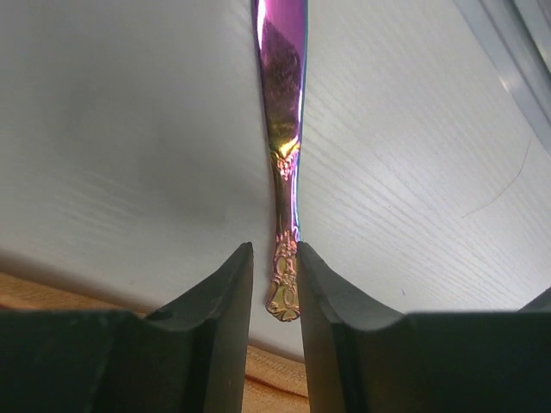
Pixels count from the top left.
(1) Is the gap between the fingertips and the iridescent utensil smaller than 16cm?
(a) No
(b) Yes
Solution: (b) Yes
